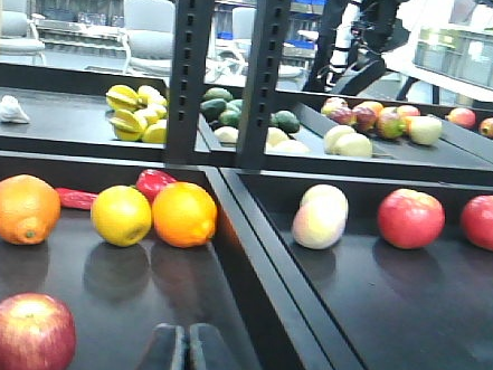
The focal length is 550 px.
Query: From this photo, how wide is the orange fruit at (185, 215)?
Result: approx. 0.088 m
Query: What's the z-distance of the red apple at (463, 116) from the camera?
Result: approx. 1.737 m
